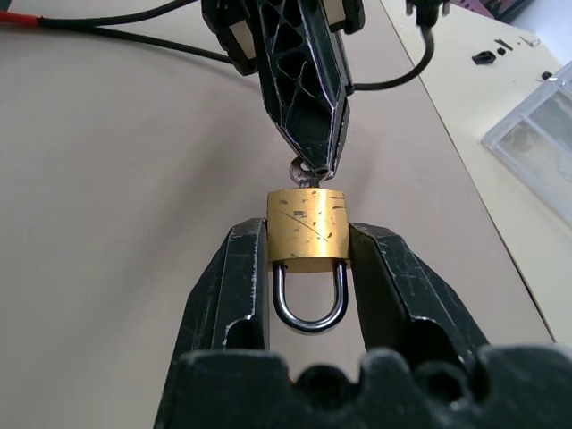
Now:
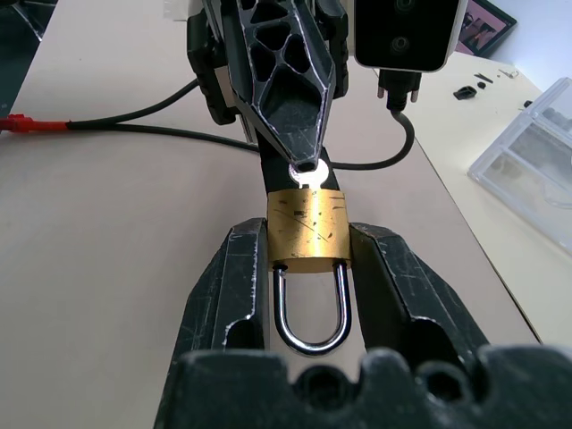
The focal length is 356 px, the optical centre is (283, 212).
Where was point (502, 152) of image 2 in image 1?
[521, 120]
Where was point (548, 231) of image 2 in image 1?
[555, 206]
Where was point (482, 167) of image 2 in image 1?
[496, 136]
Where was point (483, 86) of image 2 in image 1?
[503, 52]
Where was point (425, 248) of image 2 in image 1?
[434, 212]
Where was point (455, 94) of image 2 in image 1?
[474, 58]
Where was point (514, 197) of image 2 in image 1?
[526, 168]
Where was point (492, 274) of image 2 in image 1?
[497, 244]
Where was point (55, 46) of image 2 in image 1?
out of view
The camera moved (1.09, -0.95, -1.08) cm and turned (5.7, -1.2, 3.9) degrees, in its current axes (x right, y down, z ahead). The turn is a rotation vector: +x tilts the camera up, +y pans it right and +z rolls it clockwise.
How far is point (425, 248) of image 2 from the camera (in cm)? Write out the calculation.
In image 1: (434, 212)
Lens distortion: small
Without the rotation = (434, 212) rotated by (-5.7, 1.2, -3.9) degrees = (444, 237)
Parallax in x = 444 - 425 = 19 px
Pixels from centre = 444 - 283 = 161 px
Depth = (focal length * move right - pixels from centre * move ahead) / parallax = (356 * 1.09 - 161 * (-1.08)) / 19 = (388.04 - (-173.88)) / 19 = 561.92 / 19 = 29.6 cm
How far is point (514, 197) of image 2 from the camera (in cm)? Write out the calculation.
In image 1: (526, 168)
Lens distortion: small
Without the rotation = (526, 168) rotated by (-5.7, 1.2, -3.9) degrees = (532, 187)
Parallax in x = 532 - 514 = 18 px
Pixels from centre = 532 - 283 = 249 px
Depth = (focal length * move right - pixels from centre * move ahead) / parallax = (356 * 1.09 - 249 * (-1.08)) / 18 = (388.04 - (-268.92)) / 18 = 656.96 / 18 = 36.5 cm
